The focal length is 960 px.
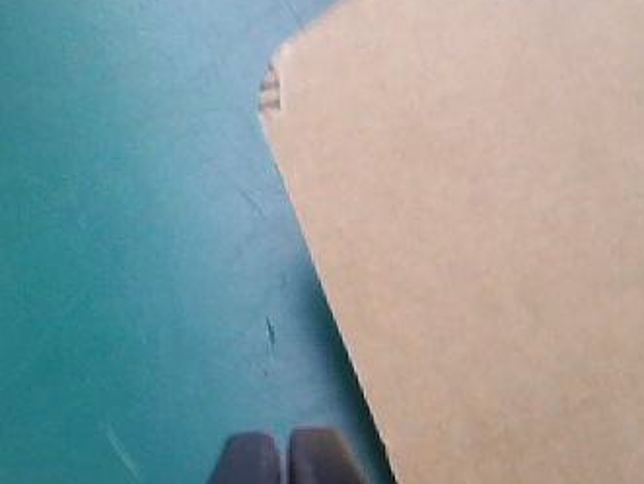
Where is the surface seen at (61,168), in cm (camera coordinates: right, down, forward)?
(-8.5, -2.4, 30.8)

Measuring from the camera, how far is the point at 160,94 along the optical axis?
0.317m

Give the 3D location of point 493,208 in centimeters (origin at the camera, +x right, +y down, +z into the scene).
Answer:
(3.9, -0.8, 22.2)

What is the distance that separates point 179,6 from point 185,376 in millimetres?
129

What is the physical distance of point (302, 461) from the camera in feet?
0.347

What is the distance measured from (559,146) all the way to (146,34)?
0.548ft

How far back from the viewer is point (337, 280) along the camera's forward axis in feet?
0.825

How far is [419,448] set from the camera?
25.3cm

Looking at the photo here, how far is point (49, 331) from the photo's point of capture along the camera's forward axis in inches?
11.40

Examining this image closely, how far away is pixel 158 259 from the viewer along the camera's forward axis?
0.297 meters

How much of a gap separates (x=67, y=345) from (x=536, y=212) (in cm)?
14.8

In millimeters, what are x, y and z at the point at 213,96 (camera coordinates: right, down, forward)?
(-36, -48, 316)

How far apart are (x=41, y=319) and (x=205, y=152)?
74 millimetres

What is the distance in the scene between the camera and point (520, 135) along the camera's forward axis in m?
0.215

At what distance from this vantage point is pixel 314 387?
0.282m

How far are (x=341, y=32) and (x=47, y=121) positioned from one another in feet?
0.407

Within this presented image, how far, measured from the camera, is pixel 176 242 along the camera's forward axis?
11.77 inches
